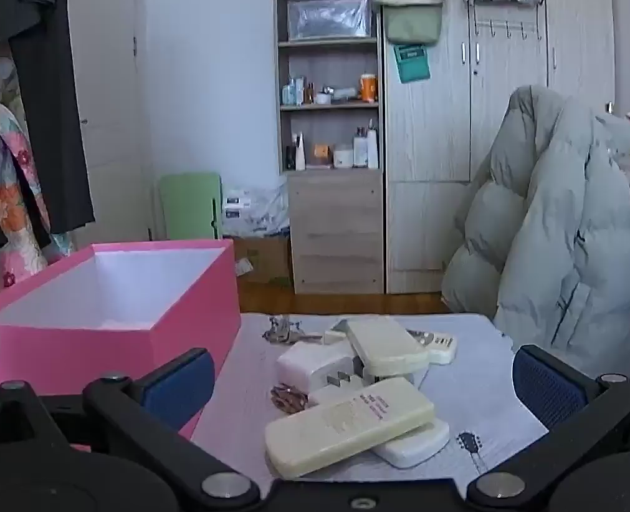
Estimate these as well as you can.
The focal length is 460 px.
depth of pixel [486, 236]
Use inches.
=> Around 41.2 inches.
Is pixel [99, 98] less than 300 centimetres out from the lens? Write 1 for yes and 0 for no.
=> 1
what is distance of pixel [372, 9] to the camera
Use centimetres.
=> Around 190.1 centimetres.
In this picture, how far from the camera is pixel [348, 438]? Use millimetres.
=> Around 305 millimetres.
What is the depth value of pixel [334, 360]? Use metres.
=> Around 0.419 metres.
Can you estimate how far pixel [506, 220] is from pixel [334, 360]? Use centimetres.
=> Around 73.4 centimetres.
